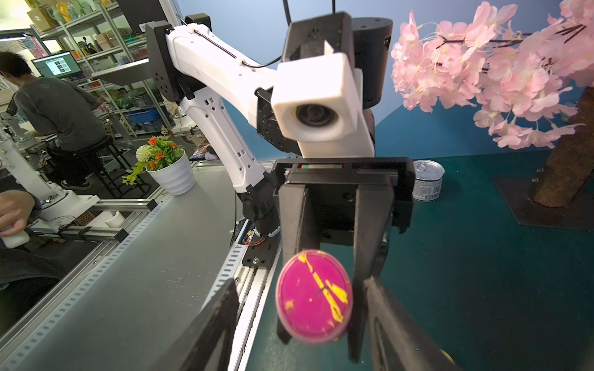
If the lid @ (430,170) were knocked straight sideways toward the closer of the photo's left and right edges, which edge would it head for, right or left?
right
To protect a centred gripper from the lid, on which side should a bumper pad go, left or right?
right
